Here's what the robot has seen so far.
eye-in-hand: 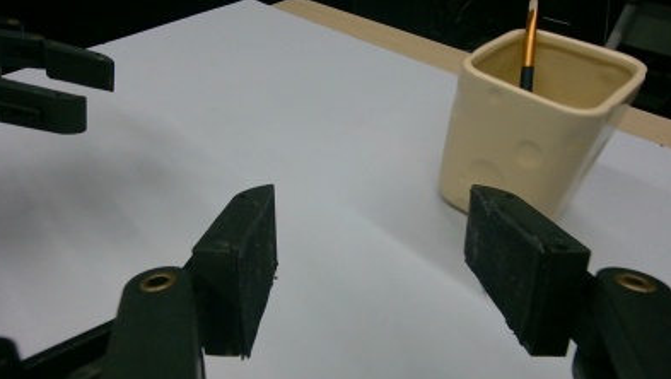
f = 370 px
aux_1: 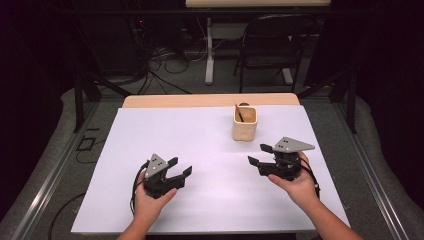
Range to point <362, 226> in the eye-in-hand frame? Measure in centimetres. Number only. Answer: 26.9
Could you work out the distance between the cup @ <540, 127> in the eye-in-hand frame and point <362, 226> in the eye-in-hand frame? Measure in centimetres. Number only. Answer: 13.2
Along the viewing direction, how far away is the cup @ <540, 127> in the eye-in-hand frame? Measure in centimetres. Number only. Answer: 18.7
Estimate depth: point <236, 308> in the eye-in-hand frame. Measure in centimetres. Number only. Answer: 7.2
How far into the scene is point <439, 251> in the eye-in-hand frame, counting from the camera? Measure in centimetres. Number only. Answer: 25.0
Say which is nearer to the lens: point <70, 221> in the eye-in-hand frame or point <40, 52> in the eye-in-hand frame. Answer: point <40, 52> in the eye-in-hand frame
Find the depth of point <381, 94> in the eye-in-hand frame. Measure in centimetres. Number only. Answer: 39.6
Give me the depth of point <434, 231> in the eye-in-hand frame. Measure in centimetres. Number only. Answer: 26.3
